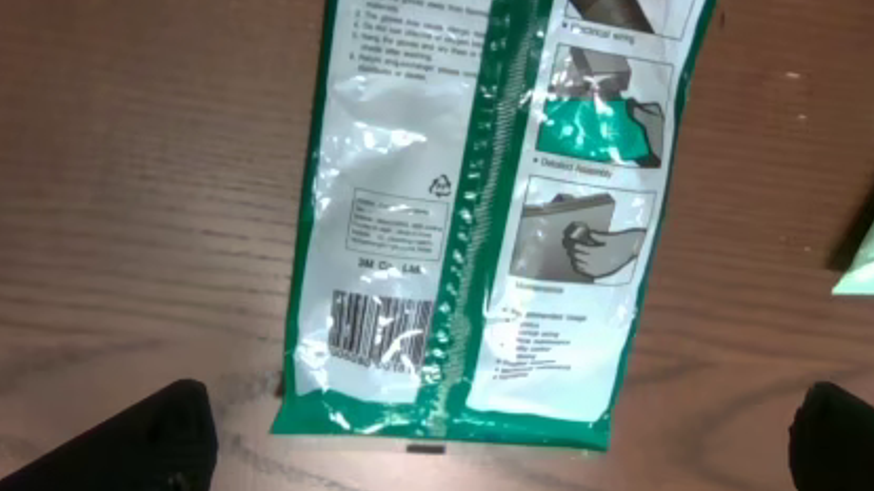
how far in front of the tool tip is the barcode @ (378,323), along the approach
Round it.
Close to 13 centimetres.
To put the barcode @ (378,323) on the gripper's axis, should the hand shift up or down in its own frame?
You'd move down.
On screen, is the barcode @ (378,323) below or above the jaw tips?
The barcode @ (378,323) appears above the jaw tips in the picture.
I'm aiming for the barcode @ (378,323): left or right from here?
That's left.
